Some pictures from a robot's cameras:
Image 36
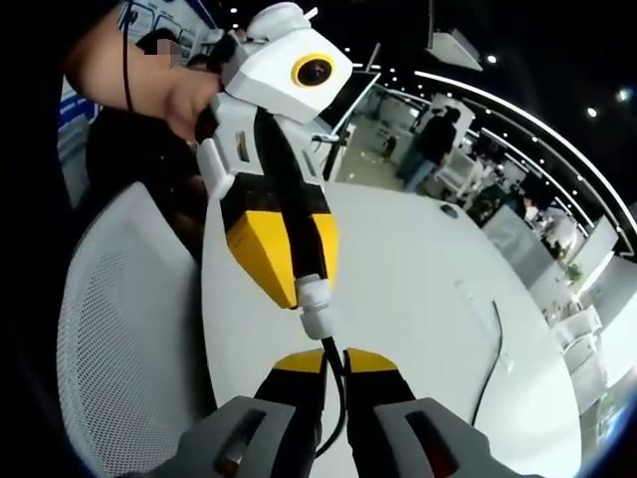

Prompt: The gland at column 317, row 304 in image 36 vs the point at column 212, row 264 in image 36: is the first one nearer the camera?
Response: Yes

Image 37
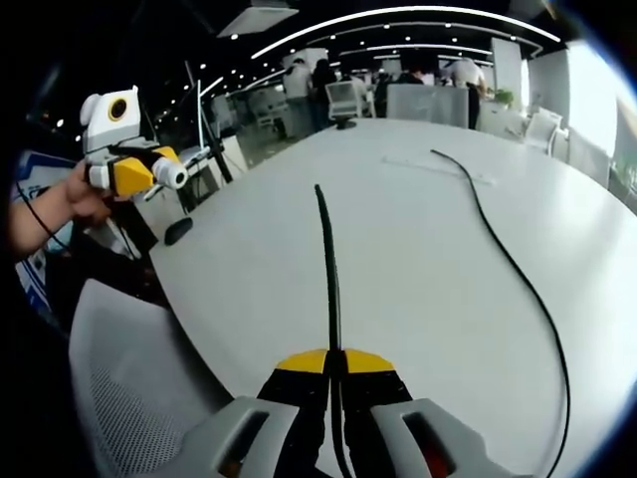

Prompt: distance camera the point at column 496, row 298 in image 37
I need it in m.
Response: About 0.196 meters

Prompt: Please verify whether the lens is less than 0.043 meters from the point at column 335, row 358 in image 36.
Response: No

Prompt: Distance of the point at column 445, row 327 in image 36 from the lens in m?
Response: About 0.374 meters

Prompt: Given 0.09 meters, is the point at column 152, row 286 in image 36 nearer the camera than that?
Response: No

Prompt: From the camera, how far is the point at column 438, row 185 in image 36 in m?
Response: About 2.733 meters

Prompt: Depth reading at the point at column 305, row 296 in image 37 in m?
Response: About 0.265 meters

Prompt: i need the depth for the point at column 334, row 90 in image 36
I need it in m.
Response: About 0.122 meters

